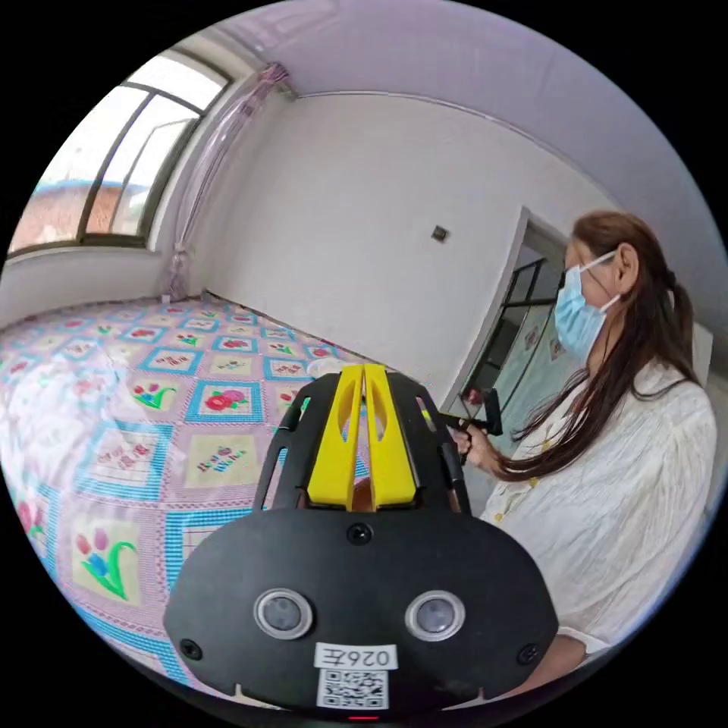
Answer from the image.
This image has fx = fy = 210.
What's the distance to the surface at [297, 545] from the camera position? Approx. 4.2cm.
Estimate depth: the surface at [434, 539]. Approx. 4.4cm.
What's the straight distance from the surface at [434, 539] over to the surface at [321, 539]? Approx. 3.0cm.
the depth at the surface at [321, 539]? Approx. 4.5cm.
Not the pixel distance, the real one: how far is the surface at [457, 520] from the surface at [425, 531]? Approx. 1.0cm.
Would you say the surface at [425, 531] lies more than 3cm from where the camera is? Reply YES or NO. YES.
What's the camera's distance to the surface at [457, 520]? Approx. 4.9cm.
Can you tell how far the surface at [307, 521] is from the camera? Approx. 4.9cm.
